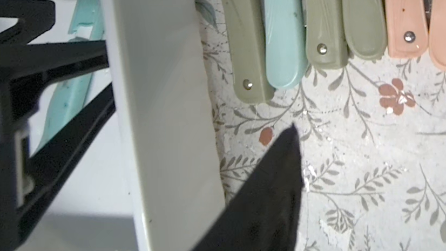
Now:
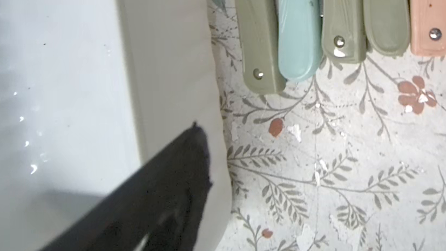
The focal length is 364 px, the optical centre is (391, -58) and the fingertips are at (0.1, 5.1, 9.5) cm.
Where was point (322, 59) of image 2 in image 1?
[307, 67]
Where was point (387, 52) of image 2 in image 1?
[366, 56]
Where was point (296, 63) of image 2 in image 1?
[283, 72]
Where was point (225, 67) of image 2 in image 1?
[217, 81]
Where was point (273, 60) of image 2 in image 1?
[261, 70]
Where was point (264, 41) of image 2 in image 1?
[253, 53]
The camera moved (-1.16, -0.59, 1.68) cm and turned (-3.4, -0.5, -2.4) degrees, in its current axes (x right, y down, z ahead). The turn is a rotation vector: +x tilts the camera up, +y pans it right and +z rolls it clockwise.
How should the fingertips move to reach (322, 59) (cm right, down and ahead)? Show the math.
In image 1: (307, 67)
Lens distortion: small, but non-square pixels can throw off triangulation
Depth ~ 18.5 cm
Right of the camera ~ -3.5 cm
Down from the camera ~ 5.6 cm
From the fingertips = (right, down, depth) - fingertips = (-3.5, 5.6, 18.5) - (0.1, 5.1, 9.5) = (-3.6, 0.5, 9.0) cm
Between the fingers? no
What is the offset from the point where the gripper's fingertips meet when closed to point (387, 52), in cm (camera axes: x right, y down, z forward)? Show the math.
In image 1: (366, 56)
Lens distortion: small
Corrected for the turn = (366, 56) rotated by (3.4, 0.5, 2.4) degrees = (365, 32)
Shift in x = 365 - 387 = -22 px
Pixels from centre = 365 - 391 = -26 px
Depth = (focal length * move right - pixels from centre * move ahead) / shift = (364 * (-1.16) - (-26) * 1.68) / (-22) = (-422.24 - (-43.68)) / (-22) = -378.56 / (-22) = 17.2 cm
Right of the camera ~ -0.2 cm
Down from the camera ~ 4.9 cm
From the fingertips = (right, down, depth) - fingertips = (-0.2, 4.9, 17.2) - (0.1, 5.1, 9.5) = (-0.3, -0.2, 7.7) cm
Between the fingers? no
